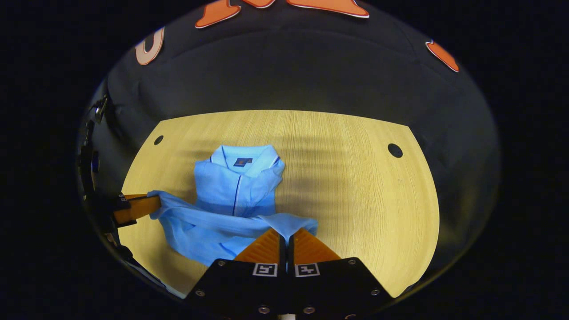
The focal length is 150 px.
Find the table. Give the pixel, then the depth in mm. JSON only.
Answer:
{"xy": [355, 186], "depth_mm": 279}

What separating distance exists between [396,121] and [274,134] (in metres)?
0.473

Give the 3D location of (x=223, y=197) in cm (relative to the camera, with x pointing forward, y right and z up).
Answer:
(26.0, -12.4, -7.8)

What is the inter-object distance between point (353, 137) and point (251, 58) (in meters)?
0.376

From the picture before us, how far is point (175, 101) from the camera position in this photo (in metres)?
0.422

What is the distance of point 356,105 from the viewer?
383mm

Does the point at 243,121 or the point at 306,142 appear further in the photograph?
the point at 243,121

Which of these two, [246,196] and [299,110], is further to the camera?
[299,110]

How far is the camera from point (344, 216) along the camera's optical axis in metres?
0.242

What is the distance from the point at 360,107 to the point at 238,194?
0.460 metres

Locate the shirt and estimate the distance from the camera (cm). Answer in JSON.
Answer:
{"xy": [236, 191], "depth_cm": 26.7}

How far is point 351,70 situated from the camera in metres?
0.258

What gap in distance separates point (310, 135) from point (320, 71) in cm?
20.7

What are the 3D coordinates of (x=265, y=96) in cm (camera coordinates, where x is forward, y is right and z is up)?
(40.3, -6.2, 24.4)

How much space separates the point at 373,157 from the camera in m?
0.325

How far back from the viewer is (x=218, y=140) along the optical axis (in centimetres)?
39.4

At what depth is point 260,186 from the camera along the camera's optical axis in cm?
26.5

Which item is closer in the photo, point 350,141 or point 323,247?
point 323,247

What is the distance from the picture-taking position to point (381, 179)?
0.931 feet
